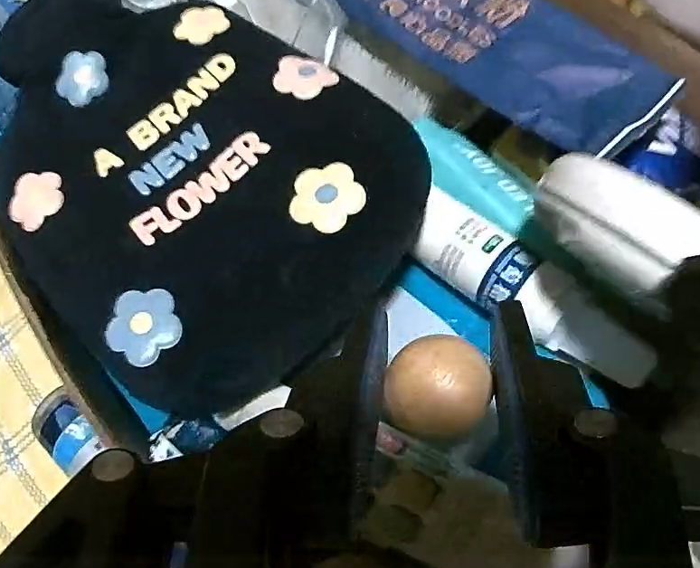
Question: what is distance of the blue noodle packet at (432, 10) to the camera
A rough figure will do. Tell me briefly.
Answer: About 0.19 m.

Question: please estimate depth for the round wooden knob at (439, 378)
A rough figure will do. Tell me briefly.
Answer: Maybe 0.11 m.

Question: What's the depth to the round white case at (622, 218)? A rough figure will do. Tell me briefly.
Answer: 0.11 m.

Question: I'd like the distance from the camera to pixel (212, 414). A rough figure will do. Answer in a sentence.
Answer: It's about 0.14 m away.

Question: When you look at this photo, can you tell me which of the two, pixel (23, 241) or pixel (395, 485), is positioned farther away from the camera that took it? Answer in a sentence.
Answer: I'd go with pixel (23, 241).

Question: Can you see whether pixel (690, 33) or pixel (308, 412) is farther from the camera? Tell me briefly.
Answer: Probably pixel (690, 33).

